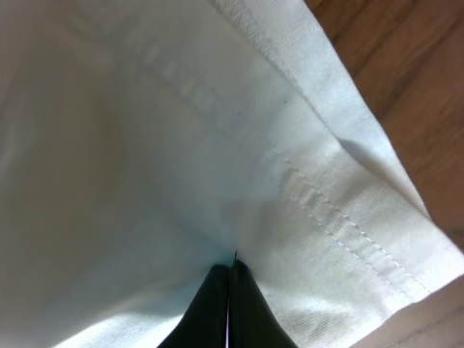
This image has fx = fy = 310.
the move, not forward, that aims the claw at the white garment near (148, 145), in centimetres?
About 2 cm left and 4 cm up.
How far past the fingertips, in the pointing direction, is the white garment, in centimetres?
About 1 cm along the axis.
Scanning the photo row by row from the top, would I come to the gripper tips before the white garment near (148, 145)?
No.
